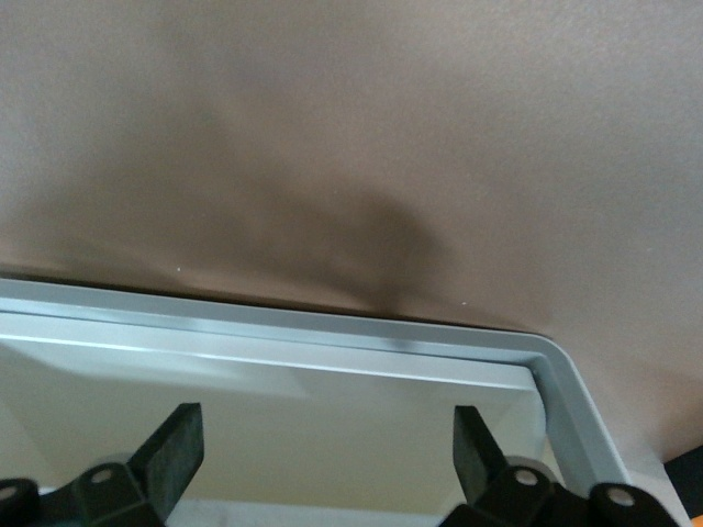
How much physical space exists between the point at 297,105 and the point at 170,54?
1.56 inches

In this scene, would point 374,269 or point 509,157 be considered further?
point 374,269

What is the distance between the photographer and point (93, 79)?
0.433 feet

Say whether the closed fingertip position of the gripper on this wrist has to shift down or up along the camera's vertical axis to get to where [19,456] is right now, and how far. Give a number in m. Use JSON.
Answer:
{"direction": "down", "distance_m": 0.043}

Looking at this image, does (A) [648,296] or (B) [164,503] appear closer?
(B) [164,503]

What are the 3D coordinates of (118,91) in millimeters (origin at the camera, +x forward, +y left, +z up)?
(134, 75, 56)

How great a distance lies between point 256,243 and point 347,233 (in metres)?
0.037

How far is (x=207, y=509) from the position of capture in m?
0.164

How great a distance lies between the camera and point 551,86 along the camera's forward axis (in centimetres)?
12.6

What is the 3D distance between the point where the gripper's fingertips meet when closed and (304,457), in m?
0.075

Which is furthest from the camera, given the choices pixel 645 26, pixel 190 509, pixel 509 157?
pixel 190 509

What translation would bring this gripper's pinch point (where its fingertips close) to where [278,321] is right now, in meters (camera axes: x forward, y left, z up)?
(0.017, 0.022, 0.040)

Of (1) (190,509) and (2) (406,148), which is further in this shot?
(1) (190,509)

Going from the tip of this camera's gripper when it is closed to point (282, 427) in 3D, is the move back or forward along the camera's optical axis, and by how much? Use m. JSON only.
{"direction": "forward", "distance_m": 0.044}

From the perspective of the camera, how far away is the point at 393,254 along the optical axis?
17.0 cm

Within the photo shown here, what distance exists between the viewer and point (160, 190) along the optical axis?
0.156 metres

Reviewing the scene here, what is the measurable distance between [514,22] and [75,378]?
0.216 m

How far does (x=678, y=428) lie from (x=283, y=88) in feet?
0.890

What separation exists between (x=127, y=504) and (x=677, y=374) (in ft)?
0.781

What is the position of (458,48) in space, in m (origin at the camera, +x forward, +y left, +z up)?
(0.121, -0.030, 0.063)

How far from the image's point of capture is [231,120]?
0.454 feet

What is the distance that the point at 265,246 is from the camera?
17.1 centimetres

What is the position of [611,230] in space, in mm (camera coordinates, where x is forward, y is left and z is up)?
(157, -95, 14)

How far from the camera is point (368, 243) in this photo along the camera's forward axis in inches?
6.59

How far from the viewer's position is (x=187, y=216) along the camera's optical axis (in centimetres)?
16.3

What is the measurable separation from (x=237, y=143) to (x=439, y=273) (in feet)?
0.303

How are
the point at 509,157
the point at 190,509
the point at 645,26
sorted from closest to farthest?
the point at 645,26 < the point at 509,157 < the point at 190,509
